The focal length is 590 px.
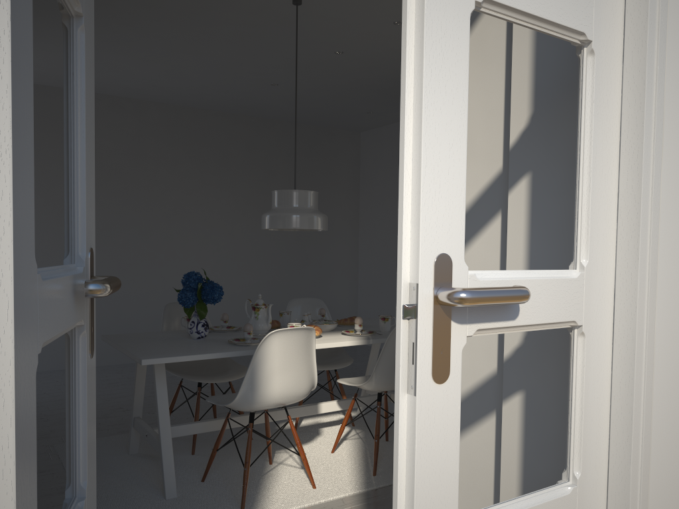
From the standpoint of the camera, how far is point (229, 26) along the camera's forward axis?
3.80 meters

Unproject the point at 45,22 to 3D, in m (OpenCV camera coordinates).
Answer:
(-1.89, -1.64, 3.77)

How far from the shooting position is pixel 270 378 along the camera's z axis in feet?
8.43

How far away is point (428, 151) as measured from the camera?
95cm

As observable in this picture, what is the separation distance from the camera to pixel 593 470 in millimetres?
1238

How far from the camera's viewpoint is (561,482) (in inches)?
48.4

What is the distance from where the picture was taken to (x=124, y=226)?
18.6 ft

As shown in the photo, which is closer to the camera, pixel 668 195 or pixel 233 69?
pixel 668 195

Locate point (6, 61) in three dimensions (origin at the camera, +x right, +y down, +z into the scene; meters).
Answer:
(-0.33, -0.21, 0.58)

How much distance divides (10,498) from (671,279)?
4.15 feet

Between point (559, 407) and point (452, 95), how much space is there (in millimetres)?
860

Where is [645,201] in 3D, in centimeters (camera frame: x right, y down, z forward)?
(63, -16, 120)

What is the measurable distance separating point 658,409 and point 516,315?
0.46m

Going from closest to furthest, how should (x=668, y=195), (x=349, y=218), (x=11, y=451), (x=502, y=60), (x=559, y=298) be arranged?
(x=11, y=451), (x=559, y=298), (x=668, y=195), (x=502, y=60), (x=349, y=218)

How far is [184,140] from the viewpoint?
235 inches

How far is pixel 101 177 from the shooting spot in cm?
555

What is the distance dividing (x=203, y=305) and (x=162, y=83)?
9.54 ft

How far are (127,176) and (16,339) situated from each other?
535cm

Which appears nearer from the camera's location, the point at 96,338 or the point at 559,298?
the point at 559,298

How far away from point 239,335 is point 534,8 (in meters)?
2.47

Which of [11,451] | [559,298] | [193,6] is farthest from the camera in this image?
[193,6]

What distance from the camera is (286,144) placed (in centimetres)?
659

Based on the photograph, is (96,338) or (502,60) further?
(96,338)
